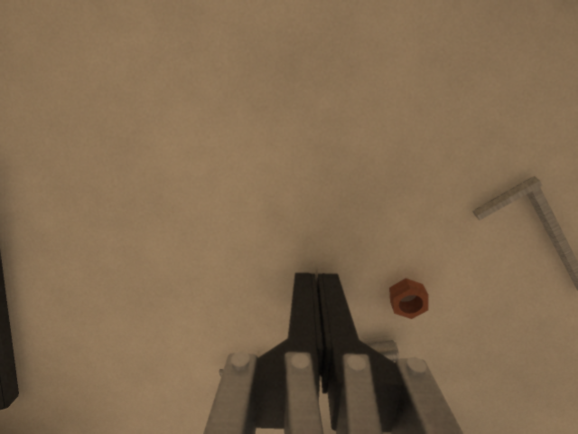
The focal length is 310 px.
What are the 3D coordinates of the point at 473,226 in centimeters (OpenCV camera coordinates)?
(6.5, 0.3, 10.8)

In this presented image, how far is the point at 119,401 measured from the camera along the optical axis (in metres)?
0.164

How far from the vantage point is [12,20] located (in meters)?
0.090

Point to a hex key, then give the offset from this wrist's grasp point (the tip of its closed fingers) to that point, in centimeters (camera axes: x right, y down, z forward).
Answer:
(544,216), offset (7.4, -3.0, -2.0)

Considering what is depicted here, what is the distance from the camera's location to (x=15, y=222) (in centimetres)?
12.0

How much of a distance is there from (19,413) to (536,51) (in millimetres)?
288

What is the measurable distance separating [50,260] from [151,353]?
0.061 metres

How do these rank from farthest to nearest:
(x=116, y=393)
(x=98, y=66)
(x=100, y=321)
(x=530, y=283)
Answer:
(x=116, y=393)
(x=100, y=321)
(x=530, y=283)
(x=98, y=66)

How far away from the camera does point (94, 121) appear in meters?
0.101

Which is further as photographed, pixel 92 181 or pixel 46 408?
pixel 46 408

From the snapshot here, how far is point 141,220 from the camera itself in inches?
4.55

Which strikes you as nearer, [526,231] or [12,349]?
[526,231]

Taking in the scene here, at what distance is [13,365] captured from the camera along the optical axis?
15.3 cm

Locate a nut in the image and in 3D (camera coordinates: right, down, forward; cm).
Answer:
(412, 305), at (4.9, 3.5, 12.1)

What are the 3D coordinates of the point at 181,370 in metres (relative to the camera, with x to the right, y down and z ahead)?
(-0.053, 0.075, 0.150)

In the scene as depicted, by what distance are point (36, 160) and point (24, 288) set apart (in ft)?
0.208

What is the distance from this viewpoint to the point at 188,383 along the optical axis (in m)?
0.154

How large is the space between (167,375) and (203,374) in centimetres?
1.9

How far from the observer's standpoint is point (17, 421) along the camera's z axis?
0.585 feet
